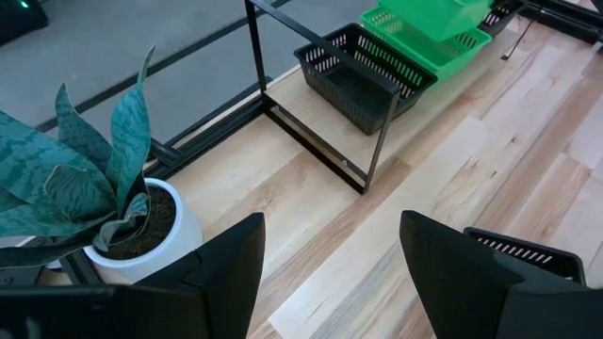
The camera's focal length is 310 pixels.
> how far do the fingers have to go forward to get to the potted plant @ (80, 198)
4.2 inches.
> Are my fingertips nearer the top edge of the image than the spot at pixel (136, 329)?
Yes.
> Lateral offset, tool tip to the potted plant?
Left 6.9 inches.
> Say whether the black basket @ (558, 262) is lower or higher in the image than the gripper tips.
Lower.
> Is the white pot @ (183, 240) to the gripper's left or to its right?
Left.
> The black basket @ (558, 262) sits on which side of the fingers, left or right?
Right.
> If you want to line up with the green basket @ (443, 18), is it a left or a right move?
Right.
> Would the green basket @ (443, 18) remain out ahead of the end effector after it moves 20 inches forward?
No.
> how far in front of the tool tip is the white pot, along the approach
7.0 inches.
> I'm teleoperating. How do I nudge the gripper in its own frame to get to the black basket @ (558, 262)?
Right 9.9 inches, down 5.4 inches and forward 6.5 inches.
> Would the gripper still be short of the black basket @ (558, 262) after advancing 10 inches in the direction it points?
No.
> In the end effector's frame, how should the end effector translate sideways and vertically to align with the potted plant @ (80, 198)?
Left 6.9 inches and down 1.5 inches.
